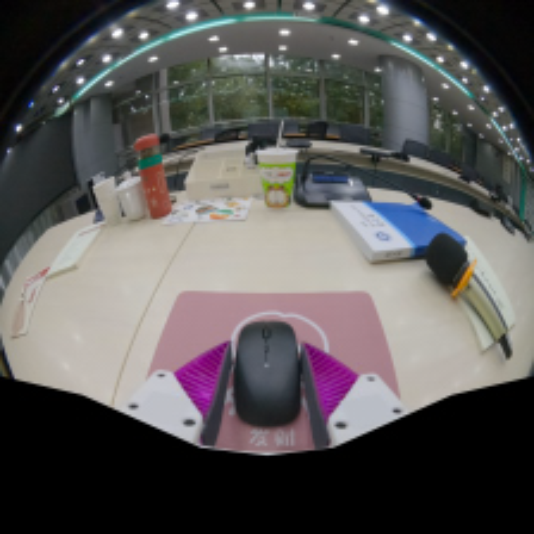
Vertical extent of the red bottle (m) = 0.206
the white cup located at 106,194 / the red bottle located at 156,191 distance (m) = 0.182
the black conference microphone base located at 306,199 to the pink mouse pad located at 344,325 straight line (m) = 0.334
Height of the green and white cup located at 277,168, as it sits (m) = 0.132
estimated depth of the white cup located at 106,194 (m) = 0.428
